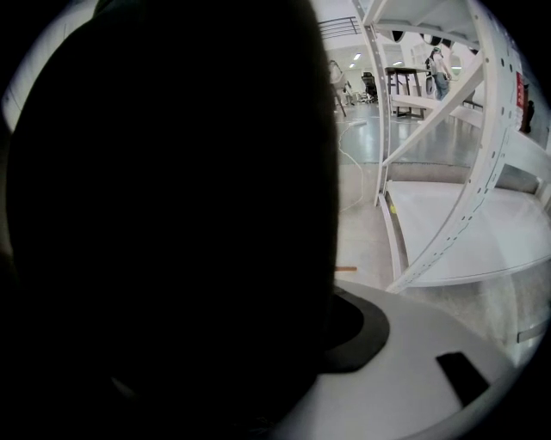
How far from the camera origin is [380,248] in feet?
1.817

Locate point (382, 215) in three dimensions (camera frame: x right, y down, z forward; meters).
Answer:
(0.675, -0.006, 0.682)

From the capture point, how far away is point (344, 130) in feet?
4.131

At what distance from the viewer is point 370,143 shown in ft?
2.762

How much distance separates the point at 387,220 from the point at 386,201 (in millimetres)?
160

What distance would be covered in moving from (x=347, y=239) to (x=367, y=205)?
310mm

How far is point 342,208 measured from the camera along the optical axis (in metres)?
0.846

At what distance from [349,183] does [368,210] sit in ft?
0.724

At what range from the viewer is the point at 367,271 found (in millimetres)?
513

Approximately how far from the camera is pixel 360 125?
1.249 metres

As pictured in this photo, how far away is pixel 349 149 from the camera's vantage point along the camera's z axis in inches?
33.79

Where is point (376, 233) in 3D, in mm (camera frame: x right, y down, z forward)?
(570, 97, 620)

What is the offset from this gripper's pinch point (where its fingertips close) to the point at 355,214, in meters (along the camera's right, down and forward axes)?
(0.532, -0.065, 0.662)

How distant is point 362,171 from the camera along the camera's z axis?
681mm

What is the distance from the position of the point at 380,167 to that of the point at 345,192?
29.4cm

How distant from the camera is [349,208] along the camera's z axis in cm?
81.9

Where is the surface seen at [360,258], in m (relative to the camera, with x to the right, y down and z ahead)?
(0.431, 0.215, 0.575)

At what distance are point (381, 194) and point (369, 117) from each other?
70.89 inches

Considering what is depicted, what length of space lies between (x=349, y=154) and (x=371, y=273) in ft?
2.590
